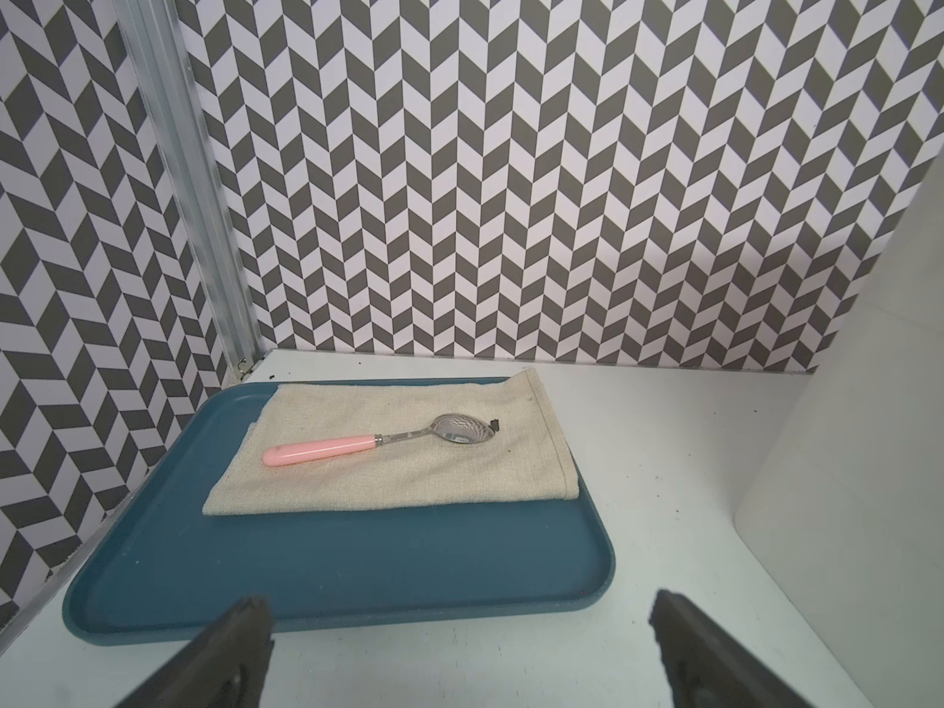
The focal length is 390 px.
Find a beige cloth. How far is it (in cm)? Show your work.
Pixel: (428, 470)
Edge pixels: (238, 451), (562, 433)
Size in the image = √((562 − 238)² + (451 − 433)²) = 324 px
True size ≈ 26.4 cm
Depth = focal length × true size ÷ size in the image = 390 × 26.4 ÷ 324 = 31.8 cm
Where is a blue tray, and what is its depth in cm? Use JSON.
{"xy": [345, 569], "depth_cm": 24.5}
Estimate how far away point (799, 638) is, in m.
0.218
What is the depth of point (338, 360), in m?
0.475
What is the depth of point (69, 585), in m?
0.229
